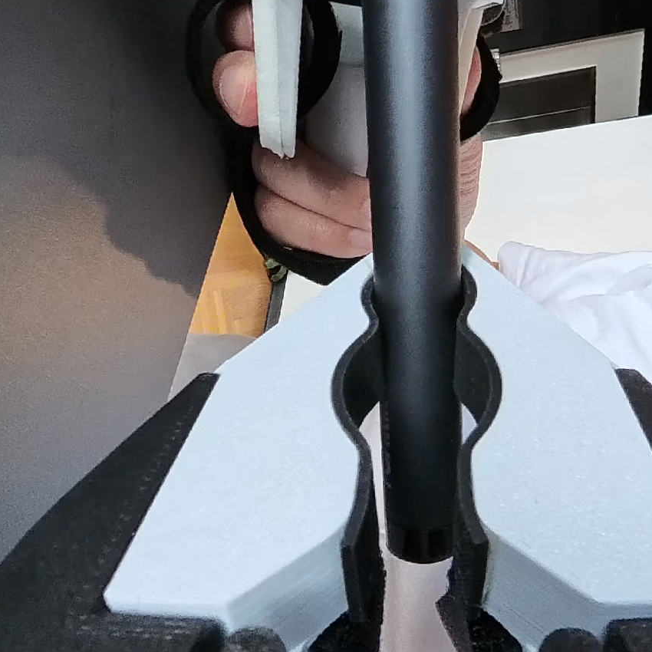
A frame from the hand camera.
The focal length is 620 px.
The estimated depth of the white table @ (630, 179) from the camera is 111.9 inches.
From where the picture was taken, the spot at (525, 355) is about 3.7 inches away.
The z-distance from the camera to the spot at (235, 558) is 2.8 inches.
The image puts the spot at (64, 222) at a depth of 5.6 inches.
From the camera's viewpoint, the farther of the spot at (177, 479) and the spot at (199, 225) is the spot at (199, 225).
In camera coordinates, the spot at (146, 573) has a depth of 2.8 inches.
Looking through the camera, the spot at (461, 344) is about 4.0 inches away.
